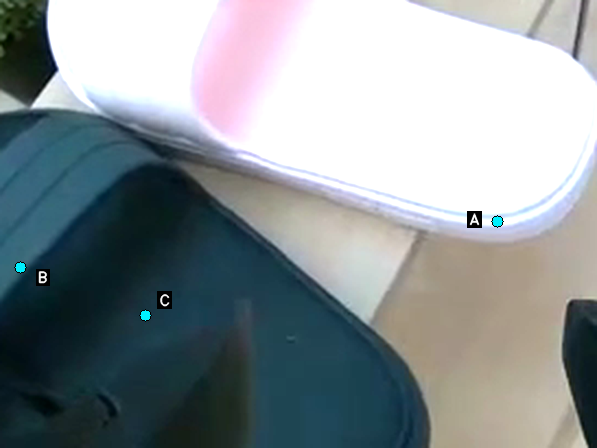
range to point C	21.3 centimeters
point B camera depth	20.6 centimeters
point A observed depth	17.8 centimeters
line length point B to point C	3.7 centimeters
